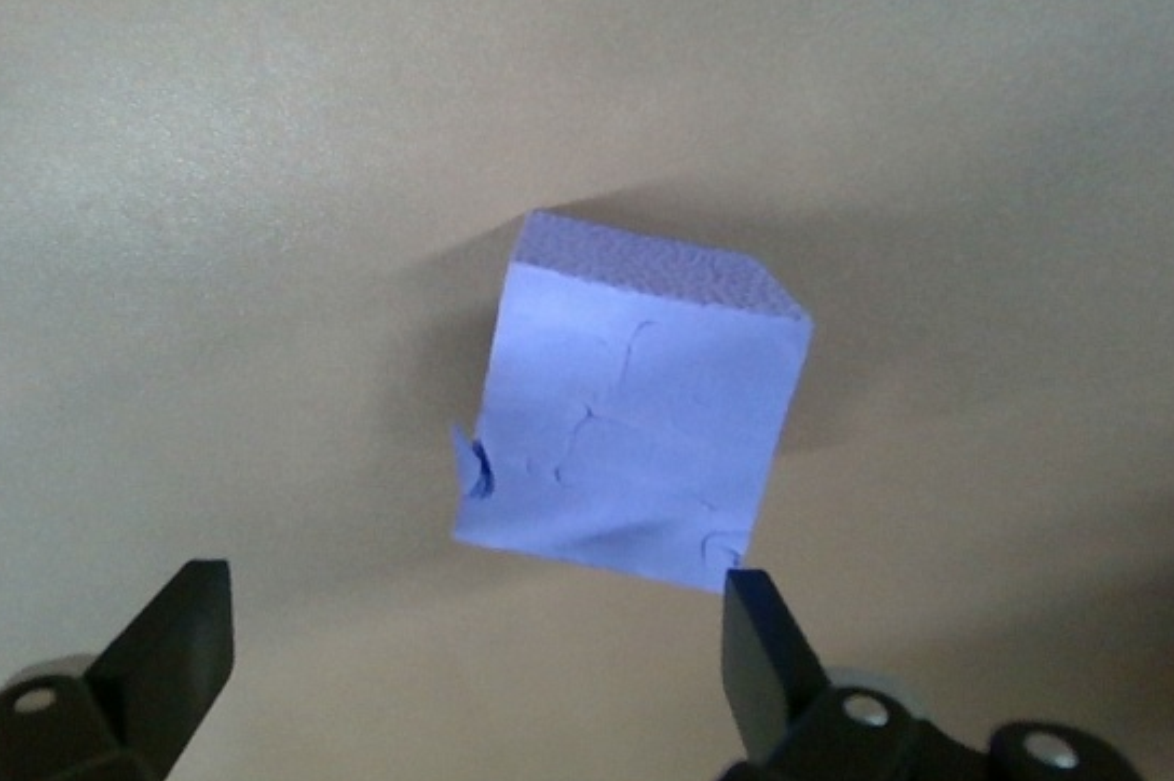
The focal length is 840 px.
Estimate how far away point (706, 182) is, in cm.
20.8
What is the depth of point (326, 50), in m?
0.20
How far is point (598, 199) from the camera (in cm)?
21.1
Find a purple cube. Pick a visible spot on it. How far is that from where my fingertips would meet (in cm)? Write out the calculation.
Where the fingertips would meet: at (478, 612), depth ≈ 16.4 cm
Purple cube: at (646, 352), depth ≈ 16.0 cm
Ahead = object depth - fingertip depth = 16.0 - 16.4 = -0.4 cm
Right of the fingertips ≈ 3.2 cm
Down from the fingertips ≈ -5.1 cm
Straight-line distance = sqrt(ahead^2 + right^2 + down^2) = sqrt((-0.4)^2 + 3.2^2 + (-5.1)^2) = 6.0 cm
